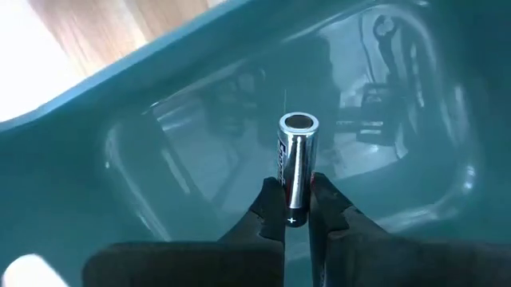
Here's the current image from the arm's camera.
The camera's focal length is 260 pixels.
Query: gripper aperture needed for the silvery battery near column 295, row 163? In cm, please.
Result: Somewhere near 1.2 cm.
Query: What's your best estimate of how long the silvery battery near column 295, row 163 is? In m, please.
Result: Probably 0.039 m.
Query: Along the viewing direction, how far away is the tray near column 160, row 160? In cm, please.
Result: About 14.1 cm.
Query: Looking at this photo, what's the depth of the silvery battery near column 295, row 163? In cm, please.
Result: It's about 8.6 cm away.
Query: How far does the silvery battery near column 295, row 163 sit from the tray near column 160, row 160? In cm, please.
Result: 8.6 cm
